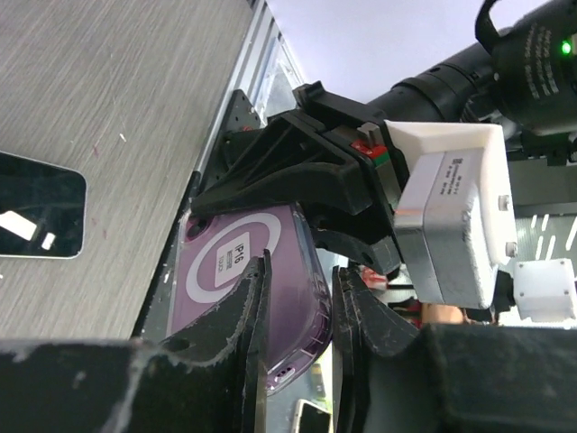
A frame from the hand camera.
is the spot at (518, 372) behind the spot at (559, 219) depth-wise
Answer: no
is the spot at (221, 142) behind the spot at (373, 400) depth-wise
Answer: yes
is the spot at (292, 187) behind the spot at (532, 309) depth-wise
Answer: yes
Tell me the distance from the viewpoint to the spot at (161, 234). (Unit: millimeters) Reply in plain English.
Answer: Approximately 416 mm.
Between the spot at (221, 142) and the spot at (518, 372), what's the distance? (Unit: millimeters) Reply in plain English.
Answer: My estimate is 500 mm.
